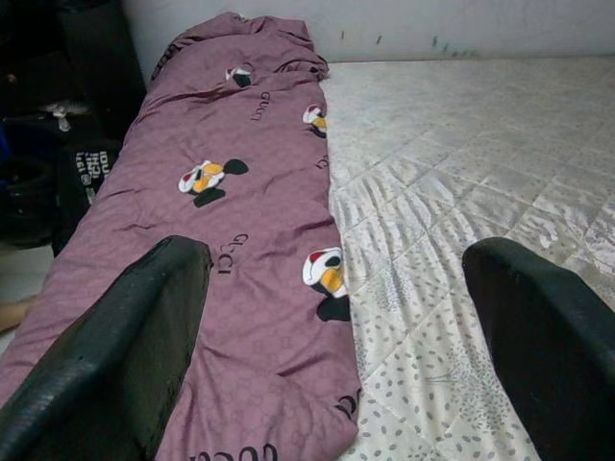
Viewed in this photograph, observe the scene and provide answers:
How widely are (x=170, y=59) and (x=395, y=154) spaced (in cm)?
76.5

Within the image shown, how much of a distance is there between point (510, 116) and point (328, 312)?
2.499 feet

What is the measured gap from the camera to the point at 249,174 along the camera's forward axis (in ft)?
2.458

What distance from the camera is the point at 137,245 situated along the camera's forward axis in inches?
24.35

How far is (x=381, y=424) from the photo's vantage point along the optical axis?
0.418 meters

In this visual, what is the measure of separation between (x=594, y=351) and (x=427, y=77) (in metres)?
1.242

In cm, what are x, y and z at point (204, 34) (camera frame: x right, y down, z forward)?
(-30.8, -57.1, 115.3)

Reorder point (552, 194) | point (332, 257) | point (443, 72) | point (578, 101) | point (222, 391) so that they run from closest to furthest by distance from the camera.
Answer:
point (222, 391) < point (332, 257) < point (552, 194) < point (578, 101) < point (443, 72)

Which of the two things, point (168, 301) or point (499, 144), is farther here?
point (499, 144)

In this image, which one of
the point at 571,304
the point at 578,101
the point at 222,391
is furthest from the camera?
the point at 578,101

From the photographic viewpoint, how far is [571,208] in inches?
26.98

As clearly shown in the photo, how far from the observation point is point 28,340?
496 millimetres

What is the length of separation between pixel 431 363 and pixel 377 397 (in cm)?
8.2

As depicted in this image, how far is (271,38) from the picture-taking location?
1139 millimetres

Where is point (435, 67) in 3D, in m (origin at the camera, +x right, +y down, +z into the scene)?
(0.400, -0.504, 1.232)

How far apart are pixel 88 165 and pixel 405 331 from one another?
95.7cm

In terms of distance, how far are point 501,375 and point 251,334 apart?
419mm

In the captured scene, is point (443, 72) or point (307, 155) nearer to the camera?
point (307, 155)

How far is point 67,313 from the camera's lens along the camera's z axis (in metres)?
0.516

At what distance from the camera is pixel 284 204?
2.213 ft

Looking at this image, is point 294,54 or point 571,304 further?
point 294,54

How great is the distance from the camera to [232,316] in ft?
1.655

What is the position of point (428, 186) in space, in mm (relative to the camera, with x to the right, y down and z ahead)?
(226, -77, 744)
